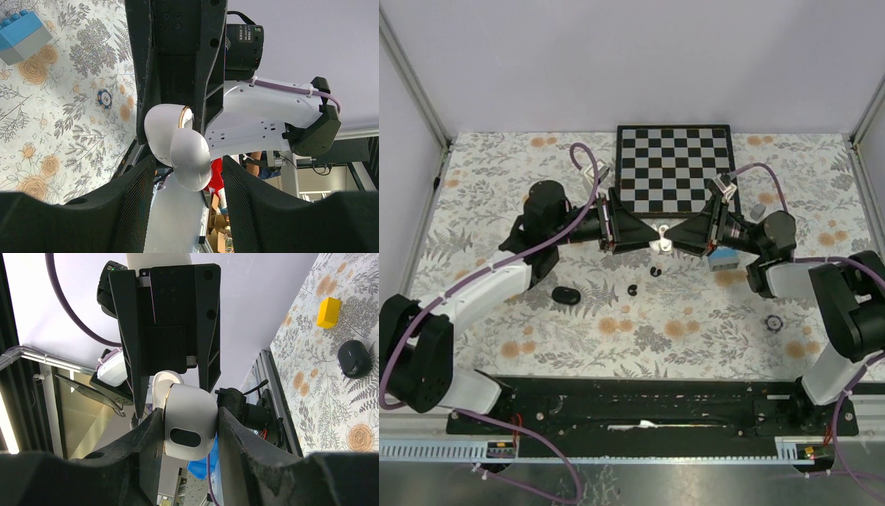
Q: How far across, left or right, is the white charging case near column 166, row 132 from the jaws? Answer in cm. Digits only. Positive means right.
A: -1.3
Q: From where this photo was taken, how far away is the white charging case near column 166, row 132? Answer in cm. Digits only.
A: 13.7
